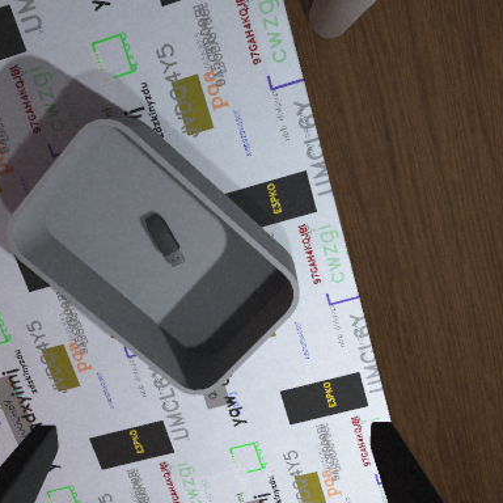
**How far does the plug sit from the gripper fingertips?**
That's about 31.5 centimeters.

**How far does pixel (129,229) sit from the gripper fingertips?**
That's about 33.2 centimeters.

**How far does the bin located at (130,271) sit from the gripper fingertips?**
That's about 33.5 centimeters.

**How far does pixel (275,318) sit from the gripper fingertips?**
That's about 26.8 centimeters.

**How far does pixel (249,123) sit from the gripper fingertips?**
That's about 33.1 centimeters.

